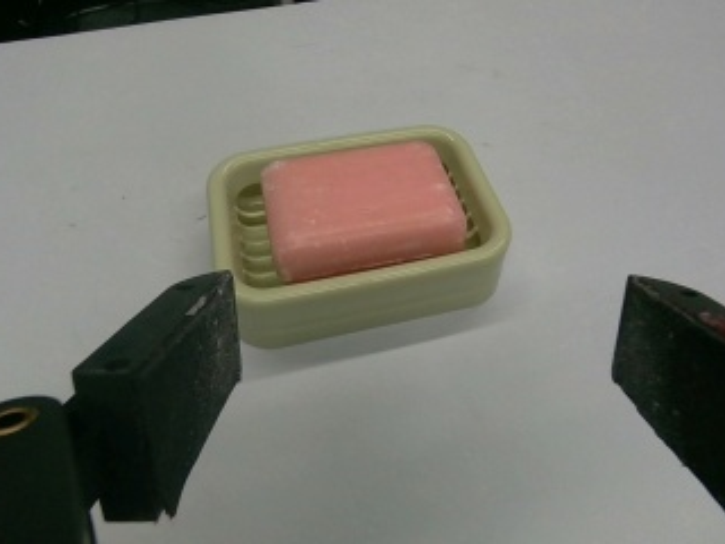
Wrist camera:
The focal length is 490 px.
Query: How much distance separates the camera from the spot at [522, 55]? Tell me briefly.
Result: Roughly 0.331 m.
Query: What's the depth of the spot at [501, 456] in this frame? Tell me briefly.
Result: Its depth is about 0.182 m.
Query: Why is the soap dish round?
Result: It isn't round; it's rectangular.
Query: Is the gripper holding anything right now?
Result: No, the gripper's fingers are open and nothing is held between them.
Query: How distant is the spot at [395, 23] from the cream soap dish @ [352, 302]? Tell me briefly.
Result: About 0.247 m, straight-line.
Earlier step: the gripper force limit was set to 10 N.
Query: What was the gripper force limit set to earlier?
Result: The gripper force limit was set to 10 N.
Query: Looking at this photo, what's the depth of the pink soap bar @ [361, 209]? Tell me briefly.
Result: It's roughly 0.191 m from the lens.
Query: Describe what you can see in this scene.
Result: A pink bar of soap rests in a pale yellow-green soap dish with a ridged bottom. The dish sits on a plain white surface, and two dark gripper fingers reach in from the lower left and right. A dark area is visible at the top left, past the edge of the surface.
